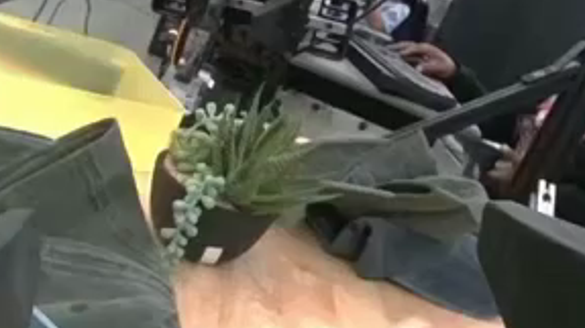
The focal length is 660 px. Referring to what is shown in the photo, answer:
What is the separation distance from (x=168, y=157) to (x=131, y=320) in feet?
0.519

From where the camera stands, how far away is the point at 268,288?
516 mm

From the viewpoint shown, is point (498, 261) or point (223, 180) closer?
point (498, 261)

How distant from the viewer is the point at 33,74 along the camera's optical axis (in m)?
0.675

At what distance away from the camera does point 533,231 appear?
3.84 inches

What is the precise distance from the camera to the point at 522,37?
5297mm

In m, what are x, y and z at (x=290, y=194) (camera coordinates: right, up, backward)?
(-0.003, -0.021, -0.472)

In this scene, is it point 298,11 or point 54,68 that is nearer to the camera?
point 298,11

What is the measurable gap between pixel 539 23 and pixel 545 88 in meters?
4.771

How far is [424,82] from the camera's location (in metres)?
1.255

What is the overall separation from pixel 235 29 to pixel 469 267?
11.80 inches

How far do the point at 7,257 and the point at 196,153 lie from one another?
38.7 cm

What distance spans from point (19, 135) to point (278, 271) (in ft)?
0.804

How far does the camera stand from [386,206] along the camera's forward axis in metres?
0.642

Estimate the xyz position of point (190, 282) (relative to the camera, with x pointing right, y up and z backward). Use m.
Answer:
(-0.074, -0.084, -0.471)

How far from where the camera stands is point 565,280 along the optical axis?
9.1 centimetres

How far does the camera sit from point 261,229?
493 mm

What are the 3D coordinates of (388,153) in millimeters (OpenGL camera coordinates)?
(96, 12, -713)

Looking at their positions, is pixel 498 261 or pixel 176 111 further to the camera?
pixel 176 111

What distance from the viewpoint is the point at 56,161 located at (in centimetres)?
38.3

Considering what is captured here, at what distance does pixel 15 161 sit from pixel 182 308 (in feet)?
0.481

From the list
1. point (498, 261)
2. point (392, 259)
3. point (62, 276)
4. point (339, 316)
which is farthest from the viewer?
point (392, 259)

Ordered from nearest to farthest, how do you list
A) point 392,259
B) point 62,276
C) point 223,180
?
point 62,276 < point 223,180 < point 392,259
